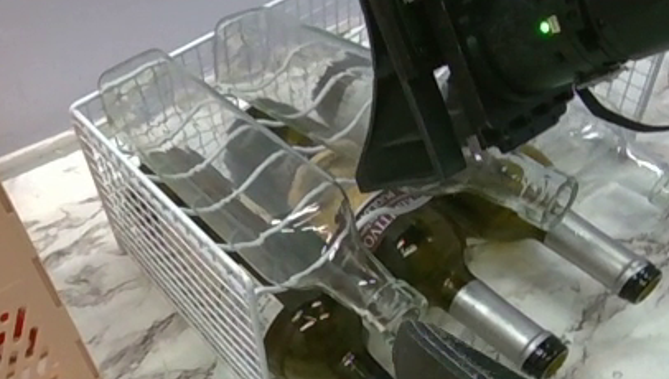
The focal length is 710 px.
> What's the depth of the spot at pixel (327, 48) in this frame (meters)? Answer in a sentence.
The spot at pixel (327, 48) sits about 0.535 meters away.
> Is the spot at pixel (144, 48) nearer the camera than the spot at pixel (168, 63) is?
No
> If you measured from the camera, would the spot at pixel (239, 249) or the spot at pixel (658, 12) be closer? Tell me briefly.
Looks like the spot at pixel (658, 12).
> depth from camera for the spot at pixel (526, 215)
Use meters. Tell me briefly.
Estimated at 0.499 meters.
